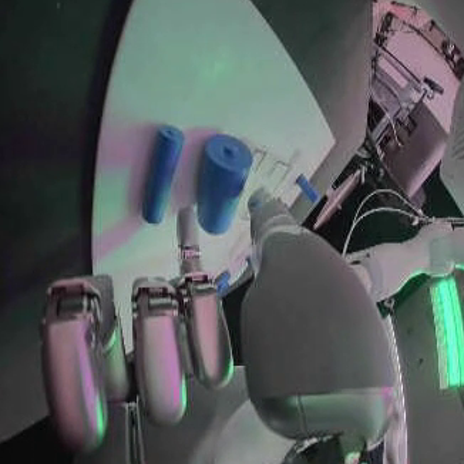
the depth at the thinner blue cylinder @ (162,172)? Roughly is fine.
4 inches
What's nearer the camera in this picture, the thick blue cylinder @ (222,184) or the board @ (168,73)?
the board
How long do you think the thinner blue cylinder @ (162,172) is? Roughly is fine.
2 inches
